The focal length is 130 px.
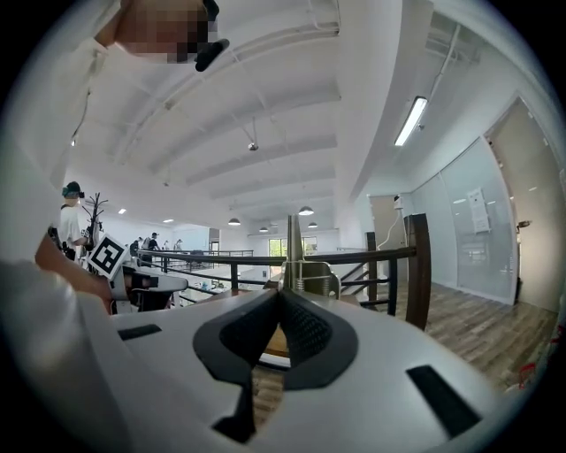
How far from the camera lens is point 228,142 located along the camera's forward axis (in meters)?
3.00

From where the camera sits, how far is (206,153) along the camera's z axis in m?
3.29

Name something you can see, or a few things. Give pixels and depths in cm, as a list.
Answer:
- dark railing (354,256): 94.3 cm

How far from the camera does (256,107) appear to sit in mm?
2112

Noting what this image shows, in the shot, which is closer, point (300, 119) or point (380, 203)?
point (300, 119)

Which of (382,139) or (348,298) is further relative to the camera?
(382,139)

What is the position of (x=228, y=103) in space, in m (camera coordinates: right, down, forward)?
(-1.045, -2.279, 1.937)

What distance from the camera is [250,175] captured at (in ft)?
14.95

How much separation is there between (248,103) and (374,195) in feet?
12.07

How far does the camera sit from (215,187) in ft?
16.55

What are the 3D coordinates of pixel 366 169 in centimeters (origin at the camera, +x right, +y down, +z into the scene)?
(125.0, -81.1, 174.3)

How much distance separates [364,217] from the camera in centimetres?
320.1

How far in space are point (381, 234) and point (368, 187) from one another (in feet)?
4.33

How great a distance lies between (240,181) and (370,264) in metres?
4.84

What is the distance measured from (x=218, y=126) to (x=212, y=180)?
2.51 metres

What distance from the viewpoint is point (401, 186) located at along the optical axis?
2.94 m

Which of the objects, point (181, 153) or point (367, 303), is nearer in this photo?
point (367, 303)

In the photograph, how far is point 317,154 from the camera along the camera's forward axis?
3574mm
